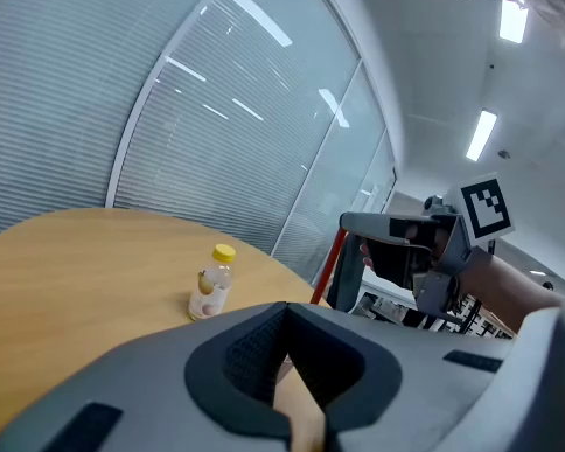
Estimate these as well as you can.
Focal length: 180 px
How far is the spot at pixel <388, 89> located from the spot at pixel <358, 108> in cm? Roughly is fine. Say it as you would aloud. seventy-nine centimetres
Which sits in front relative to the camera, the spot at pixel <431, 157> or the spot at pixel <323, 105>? the spot at pixel <323, 105>
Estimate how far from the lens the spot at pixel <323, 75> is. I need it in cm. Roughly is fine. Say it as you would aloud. ninety-seven centimetres
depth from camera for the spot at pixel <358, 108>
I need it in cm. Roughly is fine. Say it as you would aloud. one hundred thirty-seven centimetres
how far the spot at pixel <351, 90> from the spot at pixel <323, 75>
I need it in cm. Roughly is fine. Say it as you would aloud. forty centimetres
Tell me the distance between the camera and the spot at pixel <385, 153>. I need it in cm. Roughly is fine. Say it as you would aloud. two hundred twenty-nine centimetres
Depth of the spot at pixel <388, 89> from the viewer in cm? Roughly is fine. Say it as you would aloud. one hundred fifty-seven centimetres
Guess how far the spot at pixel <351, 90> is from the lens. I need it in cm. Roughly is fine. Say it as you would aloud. one hundred twenty-one centimetres
